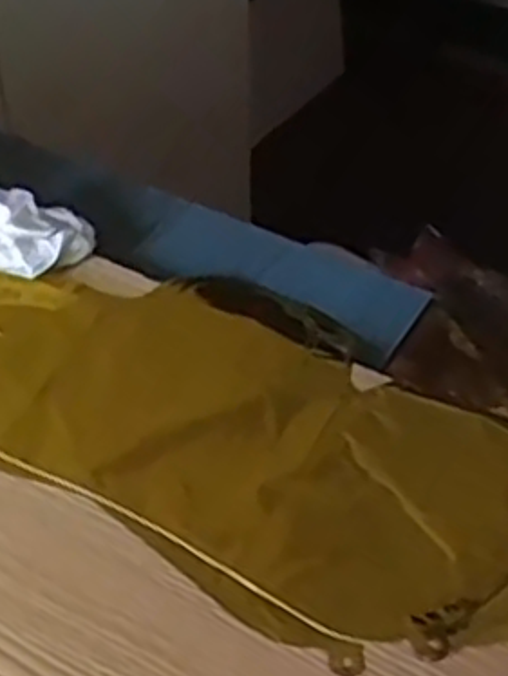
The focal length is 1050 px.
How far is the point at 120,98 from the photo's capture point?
155.7 centimetres

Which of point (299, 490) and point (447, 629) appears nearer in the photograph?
point (447, 629)

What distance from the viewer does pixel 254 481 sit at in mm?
540

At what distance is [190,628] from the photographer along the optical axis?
488 mm

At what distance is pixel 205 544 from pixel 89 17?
3.667 feet

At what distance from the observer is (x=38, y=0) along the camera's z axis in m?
1.447

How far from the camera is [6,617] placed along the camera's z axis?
493 mm

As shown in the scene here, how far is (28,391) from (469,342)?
55.5 centimetres

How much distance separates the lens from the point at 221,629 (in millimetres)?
488

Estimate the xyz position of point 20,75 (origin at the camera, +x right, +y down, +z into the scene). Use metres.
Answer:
(-0.351, -0.395, 1.548)

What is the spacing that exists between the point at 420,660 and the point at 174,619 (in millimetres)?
112

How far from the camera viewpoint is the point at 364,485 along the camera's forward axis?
538 mm

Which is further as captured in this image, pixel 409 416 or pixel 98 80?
pixel 98 80

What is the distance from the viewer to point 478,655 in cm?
48.0

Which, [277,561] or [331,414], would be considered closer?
[277,561]

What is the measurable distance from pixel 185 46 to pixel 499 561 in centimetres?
116.6

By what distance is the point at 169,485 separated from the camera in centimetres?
53.9

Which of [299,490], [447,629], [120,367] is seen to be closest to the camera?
[447,629]

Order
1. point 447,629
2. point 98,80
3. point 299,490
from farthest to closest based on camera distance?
point 98,80 → point 299,490 → point 447,629

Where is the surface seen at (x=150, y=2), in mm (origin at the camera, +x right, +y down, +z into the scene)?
(-146, -475, 1461)

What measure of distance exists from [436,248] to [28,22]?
0.763 m

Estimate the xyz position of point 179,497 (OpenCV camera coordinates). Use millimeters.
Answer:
(-38, 80, 531)

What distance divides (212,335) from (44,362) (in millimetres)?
99
